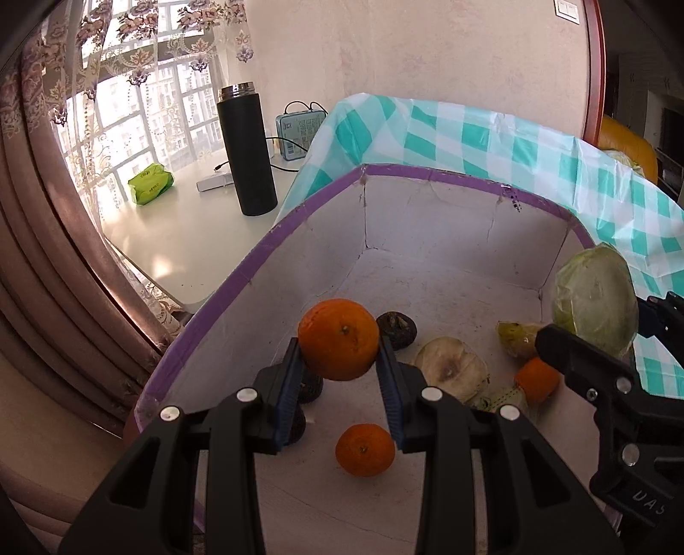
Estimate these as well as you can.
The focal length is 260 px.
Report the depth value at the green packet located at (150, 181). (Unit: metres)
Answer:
0.549
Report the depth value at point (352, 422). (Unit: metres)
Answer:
0.191
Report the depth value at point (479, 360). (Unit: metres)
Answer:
0.174
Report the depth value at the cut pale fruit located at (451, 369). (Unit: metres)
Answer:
0.184
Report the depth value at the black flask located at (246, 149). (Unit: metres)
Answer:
0.335
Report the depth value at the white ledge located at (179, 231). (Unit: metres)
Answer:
0.407
